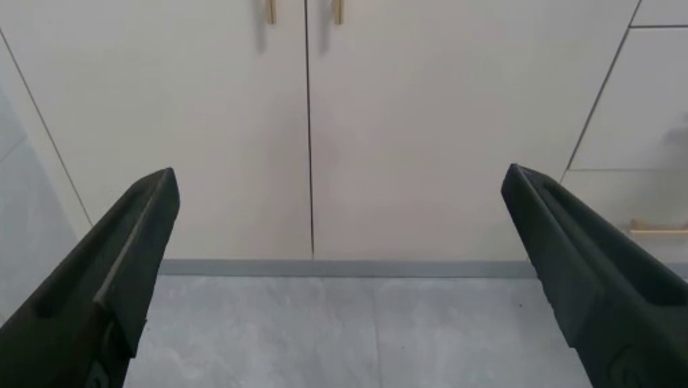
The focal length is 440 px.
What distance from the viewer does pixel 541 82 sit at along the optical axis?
613mm

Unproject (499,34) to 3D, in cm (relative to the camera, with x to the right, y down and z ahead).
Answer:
(19.3, -19.9, 56.4)

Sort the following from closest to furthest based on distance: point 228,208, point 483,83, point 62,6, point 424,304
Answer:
point 62,6, point 483,83, point 228,208, point 424,304

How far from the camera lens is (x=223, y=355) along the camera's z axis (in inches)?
32.18

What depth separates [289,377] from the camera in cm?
79.6

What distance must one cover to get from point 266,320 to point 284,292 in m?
0.07

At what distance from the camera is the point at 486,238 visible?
2.702 feet

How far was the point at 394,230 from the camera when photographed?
797mm

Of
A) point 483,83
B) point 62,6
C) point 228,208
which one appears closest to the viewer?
point 62,6

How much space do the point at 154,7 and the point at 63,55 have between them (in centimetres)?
14.5

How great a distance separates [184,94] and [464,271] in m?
0.67

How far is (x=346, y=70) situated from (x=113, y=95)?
322mm

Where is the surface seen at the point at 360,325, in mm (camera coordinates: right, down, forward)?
(31, 262, 877)

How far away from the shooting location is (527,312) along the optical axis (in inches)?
35.72

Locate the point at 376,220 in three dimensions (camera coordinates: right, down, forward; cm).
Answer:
(5.5, 4.7, 77.8)

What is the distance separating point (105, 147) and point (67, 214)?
7.00 inches

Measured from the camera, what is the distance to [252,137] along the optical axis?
642mm

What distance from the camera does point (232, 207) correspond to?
73.3 centimetres

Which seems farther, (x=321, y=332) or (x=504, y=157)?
(x=321, y=332)

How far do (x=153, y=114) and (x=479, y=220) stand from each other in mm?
564

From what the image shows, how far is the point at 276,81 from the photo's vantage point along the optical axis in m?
0.59

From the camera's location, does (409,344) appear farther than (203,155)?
Yes

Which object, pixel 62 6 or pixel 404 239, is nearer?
pixel 62 6
